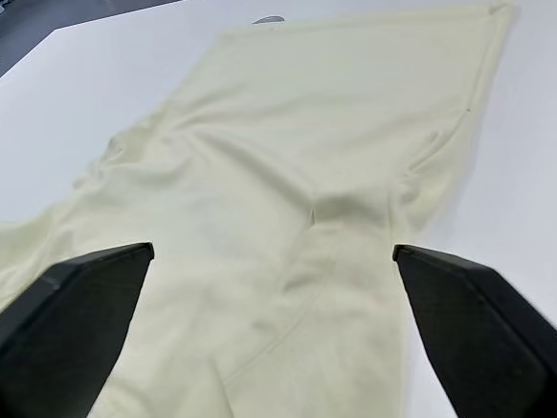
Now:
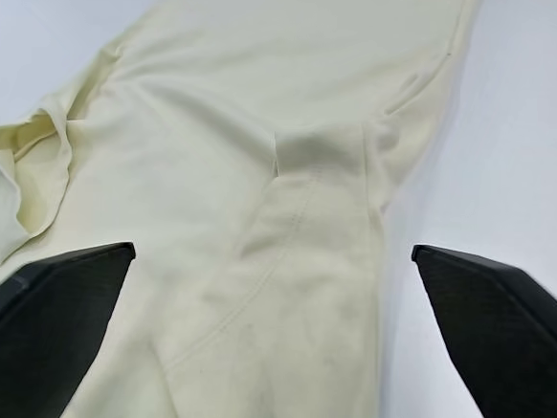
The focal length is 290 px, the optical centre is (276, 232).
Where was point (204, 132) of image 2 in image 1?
[249, 178]
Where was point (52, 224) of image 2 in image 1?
hidden
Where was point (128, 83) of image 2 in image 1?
[183, 132]
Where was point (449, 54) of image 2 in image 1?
[466, 110]
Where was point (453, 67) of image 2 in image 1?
[470, 123]
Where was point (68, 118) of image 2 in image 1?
[133, 161]
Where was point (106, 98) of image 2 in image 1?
[163, 145]
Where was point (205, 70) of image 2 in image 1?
[248, 121]
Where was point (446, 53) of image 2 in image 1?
[464, 109]
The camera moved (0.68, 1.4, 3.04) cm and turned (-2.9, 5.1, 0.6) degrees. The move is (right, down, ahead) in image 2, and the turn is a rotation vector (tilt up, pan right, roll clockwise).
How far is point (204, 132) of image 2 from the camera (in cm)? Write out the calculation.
Match in image 1: (249, 178)
Lens distortion: small
With the camera's turn undone = (249, 178) rotated by (2.9, -5.1, -0.6) degrees = (222, 162)
Parallax in y = 162 - 132 = 30 px
Pixels from centre = 162 - 232 = -70 px
Depth = (focal length * move down - pixels from centre * move ahead) / parallax = (290 * 1.4 - (-70) * 3.04) / 30 = (406 - (-212.8)) / 30 = 618.8 / 30 = 20.6 cm
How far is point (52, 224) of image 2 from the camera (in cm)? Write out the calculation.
Match in image 1: hidden, so can't triangulate
Depth: about 20.1 cm
